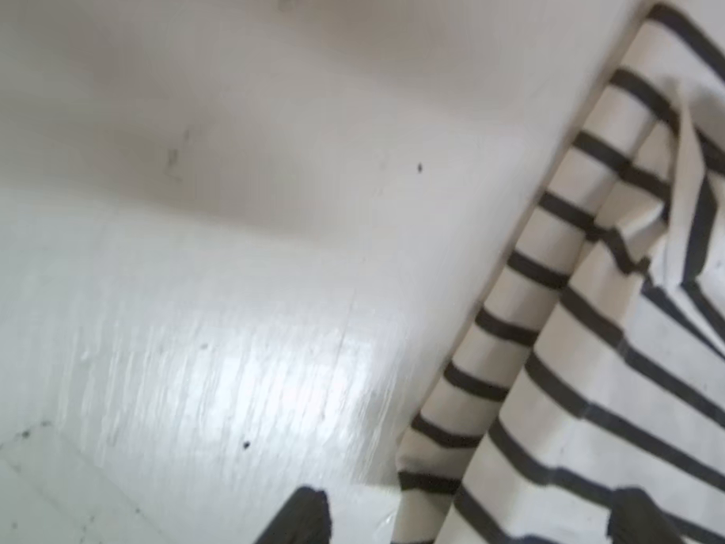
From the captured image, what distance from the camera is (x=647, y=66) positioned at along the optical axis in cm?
12.9

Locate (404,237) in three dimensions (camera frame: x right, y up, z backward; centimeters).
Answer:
(1.2, 0.9, -14.2)

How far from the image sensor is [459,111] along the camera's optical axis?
130 millimetres

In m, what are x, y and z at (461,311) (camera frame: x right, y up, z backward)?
(0.030, -0.011, -0.155)

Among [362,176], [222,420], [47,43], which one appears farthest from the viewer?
[222,420]

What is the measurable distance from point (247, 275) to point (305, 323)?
0.02 meters

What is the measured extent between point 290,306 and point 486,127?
2.61 inches

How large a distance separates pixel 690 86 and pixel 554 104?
40 millimetres

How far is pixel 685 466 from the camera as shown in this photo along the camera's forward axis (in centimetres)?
16.3

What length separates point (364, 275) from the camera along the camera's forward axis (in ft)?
0.47

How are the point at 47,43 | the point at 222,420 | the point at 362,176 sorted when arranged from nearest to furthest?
1. the point at 47,43
2. the point at 362,176
3. the point at 222,420

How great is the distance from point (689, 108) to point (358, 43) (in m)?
0.09

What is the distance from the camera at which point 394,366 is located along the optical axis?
0.16 meters

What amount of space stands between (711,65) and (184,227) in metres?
0.14

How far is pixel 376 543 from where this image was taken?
183 mm

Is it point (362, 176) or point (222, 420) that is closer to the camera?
point (362, 176)

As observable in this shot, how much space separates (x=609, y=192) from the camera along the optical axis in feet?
0.46

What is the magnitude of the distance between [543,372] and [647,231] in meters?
0.05

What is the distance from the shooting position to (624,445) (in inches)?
6.04

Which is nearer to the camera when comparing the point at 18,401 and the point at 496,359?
the point at 18,401

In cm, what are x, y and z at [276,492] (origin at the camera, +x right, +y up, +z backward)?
(-2.2, -5.8, -16.6)

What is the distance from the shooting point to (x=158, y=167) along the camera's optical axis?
12.4 centimetres
